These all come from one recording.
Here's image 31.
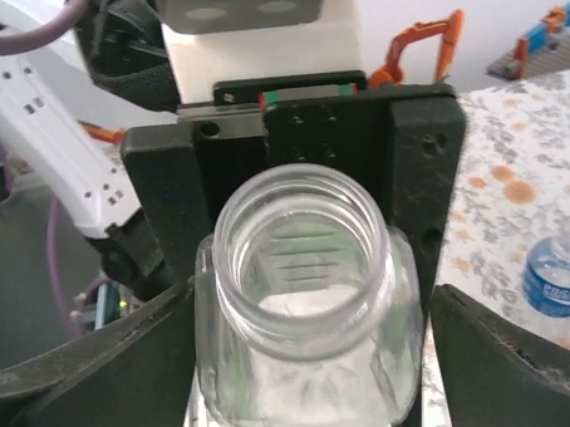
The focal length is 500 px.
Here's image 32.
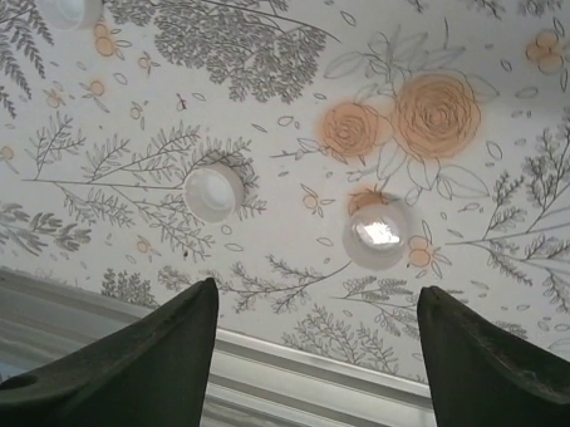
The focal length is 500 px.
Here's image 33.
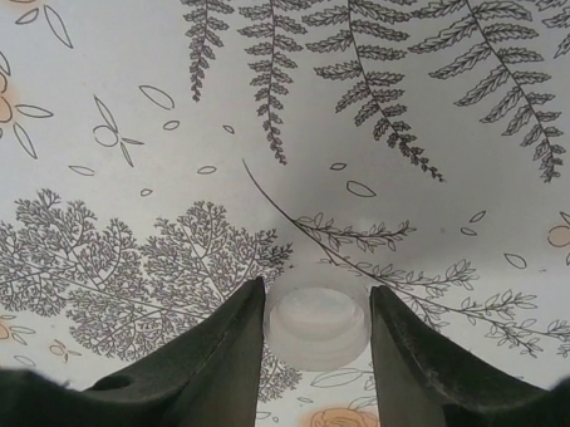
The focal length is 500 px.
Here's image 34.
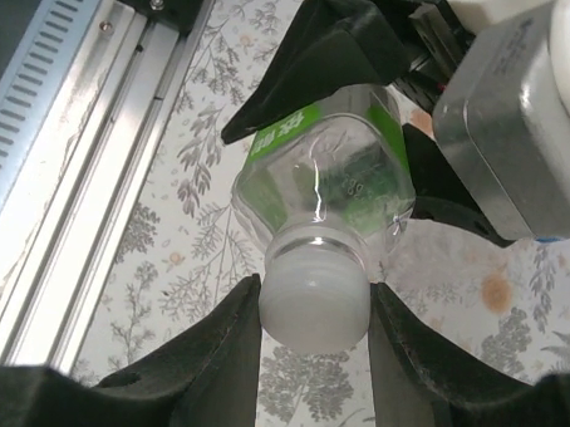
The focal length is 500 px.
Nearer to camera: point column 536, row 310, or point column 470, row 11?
point column 470, row 11
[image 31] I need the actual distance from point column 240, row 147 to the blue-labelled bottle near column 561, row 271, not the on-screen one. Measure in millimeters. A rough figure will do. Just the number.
356
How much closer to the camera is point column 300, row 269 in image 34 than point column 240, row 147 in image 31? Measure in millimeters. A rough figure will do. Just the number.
23
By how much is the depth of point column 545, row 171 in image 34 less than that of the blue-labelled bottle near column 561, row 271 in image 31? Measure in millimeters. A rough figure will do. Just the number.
306
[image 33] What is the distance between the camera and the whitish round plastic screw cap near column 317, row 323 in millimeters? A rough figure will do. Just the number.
147
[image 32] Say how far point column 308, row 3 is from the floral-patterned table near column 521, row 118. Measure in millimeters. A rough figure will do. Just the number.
109
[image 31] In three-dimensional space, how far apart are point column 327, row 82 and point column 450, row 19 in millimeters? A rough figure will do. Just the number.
707
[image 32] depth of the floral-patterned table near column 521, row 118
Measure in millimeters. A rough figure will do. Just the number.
210
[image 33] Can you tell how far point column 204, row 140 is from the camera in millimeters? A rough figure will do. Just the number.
138
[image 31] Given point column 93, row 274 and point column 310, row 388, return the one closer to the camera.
point column 310, row 388
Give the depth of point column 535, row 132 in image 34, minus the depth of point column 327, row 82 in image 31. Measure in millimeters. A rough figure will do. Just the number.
-65
